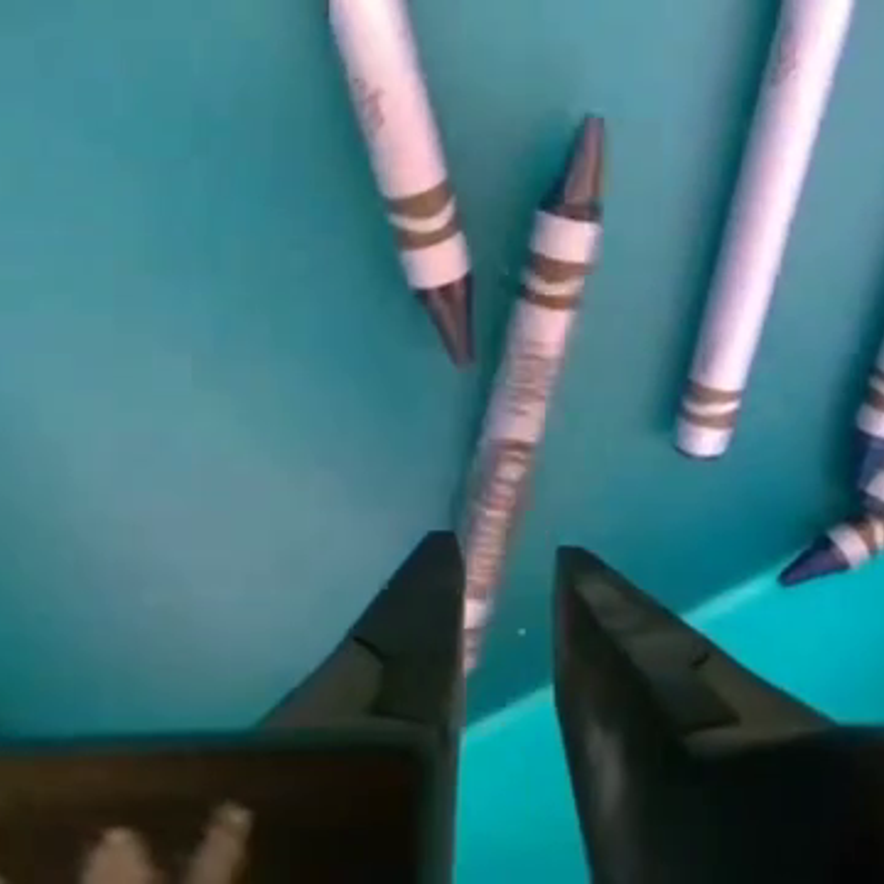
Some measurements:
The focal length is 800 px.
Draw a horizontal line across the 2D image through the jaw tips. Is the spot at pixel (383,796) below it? Yes.
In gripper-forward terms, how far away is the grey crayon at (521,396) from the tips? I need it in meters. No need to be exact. 0.01
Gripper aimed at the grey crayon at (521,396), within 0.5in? No.
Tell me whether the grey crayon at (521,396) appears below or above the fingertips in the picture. Above.
